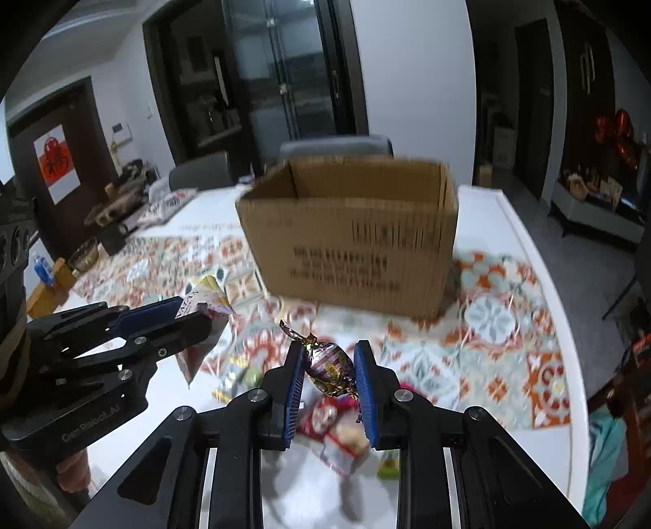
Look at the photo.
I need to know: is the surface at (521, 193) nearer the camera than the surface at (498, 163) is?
yes

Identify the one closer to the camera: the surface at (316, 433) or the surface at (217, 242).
the surface at (316, 433)

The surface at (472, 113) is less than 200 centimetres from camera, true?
yes

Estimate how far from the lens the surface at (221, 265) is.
44.5 centimetres

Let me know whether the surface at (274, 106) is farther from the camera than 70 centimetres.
yes

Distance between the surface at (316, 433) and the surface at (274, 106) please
170.4 centimetres

